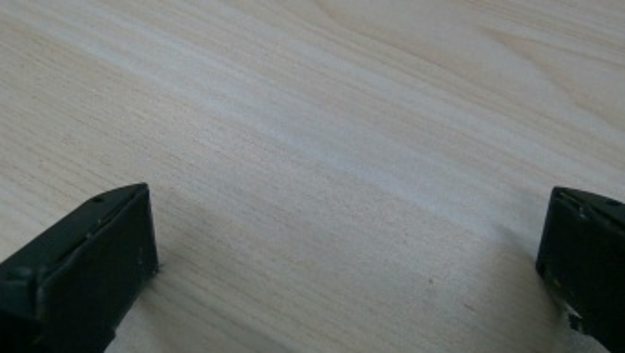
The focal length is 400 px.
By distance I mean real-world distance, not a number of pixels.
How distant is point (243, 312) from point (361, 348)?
1.15 inches

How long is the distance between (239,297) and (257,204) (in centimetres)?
2.5

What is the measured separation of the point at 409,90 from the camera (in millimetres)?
124

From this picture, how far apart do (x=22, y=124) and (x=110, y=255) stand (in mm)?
76

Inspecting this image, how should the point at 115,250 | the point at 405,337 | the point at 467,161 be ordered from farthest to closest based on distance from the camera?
the point at 467,161 → the point at 405,337 → the point at 115,250

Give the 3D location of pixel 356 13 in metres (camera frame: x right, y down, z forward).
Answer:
(0.015, -0.057, 0.138)

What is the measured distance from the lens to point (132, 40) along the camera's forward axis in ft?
0.432

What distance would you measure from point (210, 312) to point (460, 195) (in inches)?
2.83

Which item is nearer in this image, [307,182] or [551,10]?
[307,182]

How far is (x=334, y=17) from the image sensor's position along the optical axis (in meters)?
0.137

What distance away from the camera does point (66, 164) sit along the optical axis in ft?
0.366

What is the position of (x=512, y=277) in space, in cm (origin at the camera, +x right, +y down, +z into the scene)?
(5.0, 2.5, 9.9)

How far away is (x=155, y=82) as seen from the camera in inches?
4.89

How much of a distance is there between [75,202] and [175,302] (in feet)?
0.134

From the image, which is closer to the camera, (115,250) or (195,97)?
(115,250)

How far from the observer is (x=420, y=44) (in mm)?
132

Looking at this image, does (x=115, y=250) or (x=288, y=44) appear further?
(x=288, y=44)

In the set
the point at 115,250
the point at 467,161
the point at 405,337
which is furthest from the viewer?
the point at 467,161

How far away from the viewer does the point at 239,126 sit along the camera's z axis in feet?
0.385

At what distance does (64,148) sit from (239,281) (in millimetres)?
66

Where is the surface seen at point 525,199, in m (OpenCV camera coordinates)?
(0.058, 0.006, 0.108)

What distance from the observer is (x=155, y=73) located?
126 millimetres

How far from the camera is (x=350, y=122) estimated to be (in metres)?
0.119
